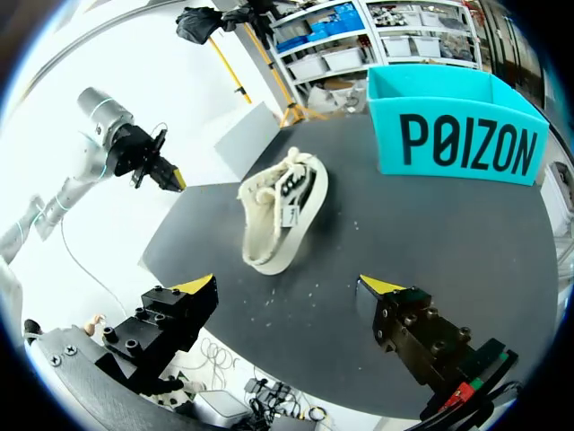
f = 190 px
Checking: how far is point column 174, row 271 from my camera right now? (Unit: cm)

about 43.2 cm

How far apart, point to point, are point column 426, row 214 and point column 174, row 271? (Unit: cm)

about 58.2 cm

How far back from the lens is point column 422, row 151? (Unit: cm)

about 25.1 cm

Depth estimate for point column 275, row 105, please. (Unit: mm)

about 2113 mm

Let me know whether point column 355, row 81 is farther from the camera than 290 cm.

no

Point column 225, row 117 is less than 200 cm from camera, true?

yes

